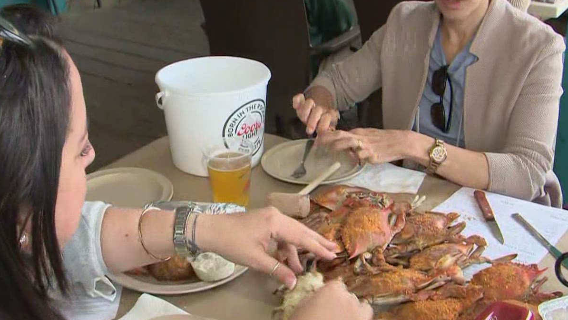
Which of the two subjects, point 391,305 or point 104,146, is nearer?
point 391,305

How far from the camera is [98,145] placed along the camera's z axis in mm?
3822

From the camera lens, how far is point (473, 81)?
1.72m

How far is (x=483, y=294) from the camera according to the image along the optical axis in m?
1.06

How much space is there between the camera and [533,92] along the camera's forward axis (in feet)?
5.32

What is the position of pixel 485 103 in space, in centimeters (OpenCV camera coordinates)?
(51, -14, 172)

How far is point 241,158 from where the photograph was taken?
145 cm

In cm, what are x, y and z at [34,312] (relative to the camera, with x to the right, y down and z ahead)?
(-28, 17, 80)

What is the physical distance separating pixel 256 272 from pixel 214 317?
13 cm

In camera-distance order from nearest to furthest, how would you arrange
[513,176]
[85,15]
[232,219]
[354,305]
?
[354,305] → [232,219] → [513,176] → [85,15]

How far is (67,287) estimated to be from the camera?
0.94 m

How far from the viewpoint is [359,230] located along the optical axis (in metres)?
1.21

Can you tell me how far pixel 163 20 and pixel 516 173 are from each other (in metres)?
4.70

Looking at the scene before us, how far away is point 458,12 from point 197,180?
0.78 m

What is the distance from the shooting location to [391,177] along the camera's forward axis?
1.53 metres

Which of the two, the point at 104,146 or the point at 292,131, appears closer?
the point at 292,131

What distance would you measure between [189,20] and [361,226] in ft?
15.9

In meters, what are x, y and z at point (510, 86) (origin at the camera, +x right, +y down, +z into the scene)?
(0.55, -0.18, 1.66)

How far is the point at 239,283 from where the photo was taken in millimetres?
1218

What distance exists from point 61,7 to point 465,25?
15.9 feet

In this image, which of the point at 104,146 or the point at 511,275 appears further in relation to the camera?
the point at 104,146

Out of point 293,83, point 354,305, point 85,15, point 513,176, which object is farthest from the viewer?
point 85,15

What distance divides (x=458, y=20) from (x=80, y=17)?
4748 millimetres
